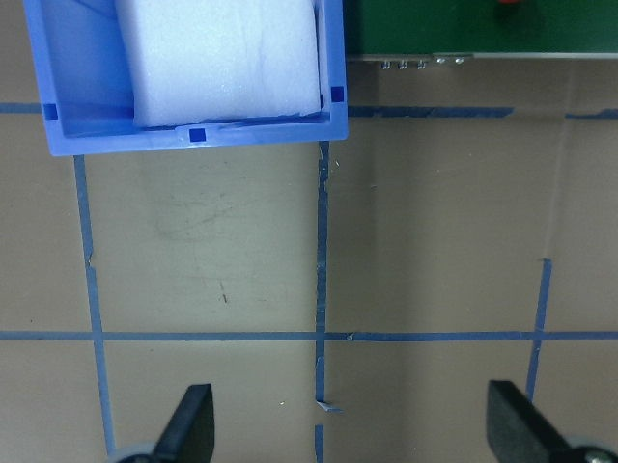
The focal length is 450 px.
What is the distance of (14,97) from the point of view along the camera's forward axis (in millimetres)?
423

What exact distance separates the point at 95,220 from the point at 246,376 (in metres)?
0.231

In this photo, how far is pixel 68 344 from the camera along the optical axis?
48.5 cm

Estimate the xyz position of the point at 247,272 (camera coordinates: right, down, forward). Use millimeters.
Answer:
(-67, 41, 469)

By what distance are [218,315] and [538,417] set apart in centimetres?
39.7

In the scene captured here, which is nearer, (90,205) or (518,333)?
(90,205)

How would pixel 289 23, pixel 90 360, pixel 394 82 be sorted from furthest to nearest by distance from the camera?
1. pixel 90 360
2. pixel 394 82
3. pixel 289 23

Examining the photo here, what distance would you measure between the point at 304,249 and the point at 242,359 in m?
0.143

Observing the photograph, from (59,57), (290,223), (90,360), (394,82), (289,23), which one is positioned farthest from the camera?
(90,360)

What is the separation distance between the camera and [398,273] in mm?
473

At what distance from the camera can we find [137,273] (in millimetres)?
467

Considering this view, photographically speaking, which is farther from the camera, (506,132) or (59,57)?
(506,132)

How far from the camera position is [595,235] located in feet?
1.531

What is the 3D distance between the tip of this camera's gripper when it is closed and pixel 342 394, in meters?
0.368

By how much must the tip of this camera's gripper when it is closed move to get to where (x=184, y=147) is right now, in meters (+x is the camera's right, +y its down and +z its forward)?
(-0.097, -0.115, 0.138)

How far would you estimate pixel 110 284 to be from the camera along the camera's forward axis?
46.9cm

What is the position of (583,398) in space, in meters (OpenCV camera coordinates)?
(0.314, 0.191, 0.514)

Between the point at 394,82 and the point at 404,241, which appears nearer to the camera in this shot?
the point at 394,82

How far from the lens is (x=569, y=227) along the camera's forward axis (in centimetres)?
46.4

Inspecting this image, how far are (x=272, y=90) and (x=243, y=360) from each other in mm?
287

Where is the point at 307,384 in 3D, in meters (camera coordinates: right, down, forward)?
(-0.005, 0.170, 0.502)

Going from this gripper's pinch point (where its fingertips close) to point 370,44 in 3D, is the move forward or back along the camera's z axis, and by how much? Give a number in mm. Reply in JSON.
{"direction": "forward", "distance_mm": 186}

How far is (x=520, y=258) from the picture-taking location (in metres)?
0.471

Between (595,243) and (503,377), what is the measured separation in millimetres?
176

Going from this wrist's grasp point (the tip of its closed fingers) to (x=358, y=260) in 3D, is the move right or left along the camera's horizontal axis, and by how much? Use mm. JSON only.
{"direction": "right", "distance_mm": 37}

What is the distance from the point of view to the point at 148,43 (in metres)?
0.382

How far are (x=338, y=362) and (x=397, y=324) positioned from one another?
0.255 ft
